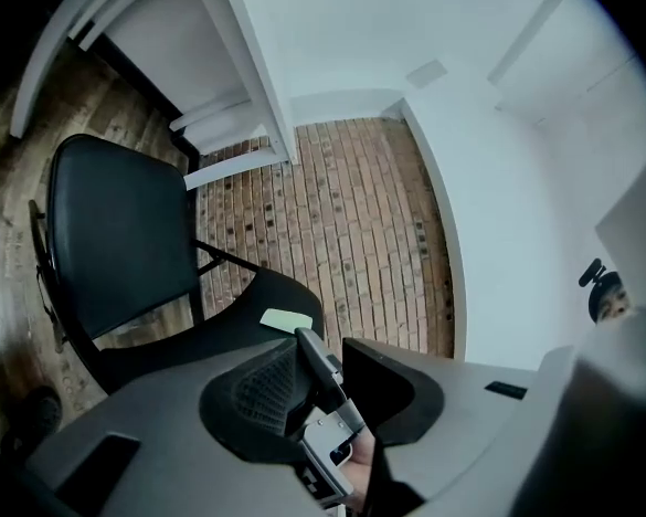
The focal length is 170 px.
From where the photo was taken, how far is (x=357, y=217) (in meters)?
0.777

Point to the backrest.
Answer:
(120, 234)

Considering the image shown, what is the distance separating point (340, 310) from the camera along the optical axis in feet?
2.470

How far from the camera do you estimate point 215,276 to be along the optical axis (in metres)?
0.774

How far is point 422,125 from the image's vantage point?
0.649m

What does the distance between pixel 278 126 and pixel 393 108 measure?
0.828 m

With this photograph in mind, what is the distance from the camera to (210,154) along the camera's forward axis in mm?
818

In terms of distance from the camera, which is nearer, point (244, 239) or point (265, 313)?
point (265, 313)

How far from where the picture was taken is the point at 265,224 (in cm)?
78.2

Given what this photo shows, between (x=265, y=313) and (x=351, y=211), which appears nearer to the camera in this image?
(x=265, y=313)

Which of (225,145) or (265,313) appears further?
(225,145)

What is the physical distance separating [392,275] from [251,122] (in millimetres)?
1109

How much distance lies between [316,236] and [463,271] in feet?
2.257

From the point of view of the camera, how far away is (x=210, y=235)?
2.586ft

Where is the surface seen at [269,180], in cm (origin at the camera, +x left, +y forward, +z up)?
(27.3, 79.5, 40.6)

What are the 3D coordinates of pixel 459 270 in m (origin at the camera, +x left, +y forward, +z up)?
(-0.619, 0.637, -0.053)

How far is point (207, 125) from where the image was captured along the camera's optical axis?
0.649 m

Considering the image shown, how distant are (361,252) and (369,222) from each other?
15.0 cm
